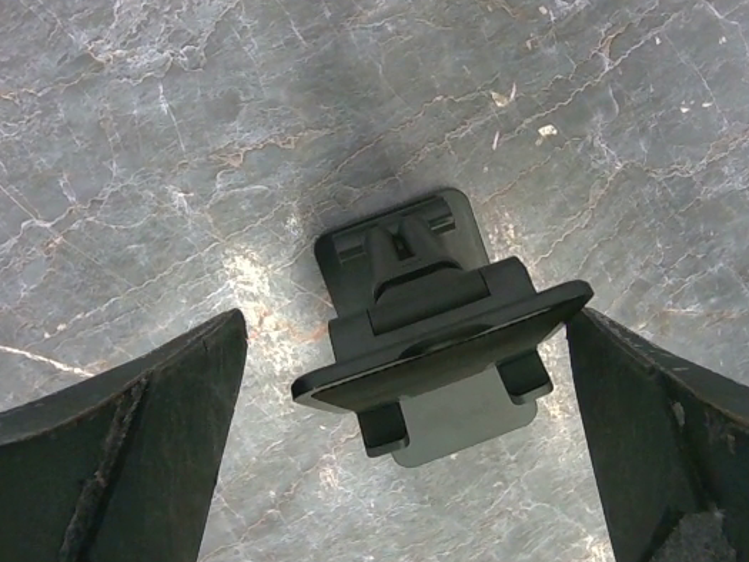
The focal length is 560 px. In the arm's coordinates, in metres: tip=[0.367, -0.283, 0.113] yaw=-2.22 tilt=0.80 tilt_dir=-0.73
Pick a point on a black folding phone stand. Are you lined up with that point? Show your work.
Black folding phone stand: pixel (438, 330)
Spot straight below the gripper: (407, 324)
Offset right in the picture: about 0.007 m
Offset up in the picture: about 0.001 m
Picture right, in the arm's axes = (cos(yaw), sin(yaw)) = (cos(-2.22), sin(-2.22)) = (-0.605, -0.797)
Picture up, in the arm's axes = (-sin(yaw), cos(yaw)) = (0.797, -0.605)
Move = offset right * picture right + offset up * picture up = 0.007 * (-0.605, -0.797) + 0.001 * (0.797, -0.605) = (-0.003, -0.006) m
New position = tip + move = (0.367, -0.283) + (-0.003, -0.006) = (0.364, -0.289) m
Distance to move = sqrt((-0.003)^2 + (-0.006)^2) = 0.007 m
Lined up (within 0.02 m)? 0.007 < 0.02, so yes
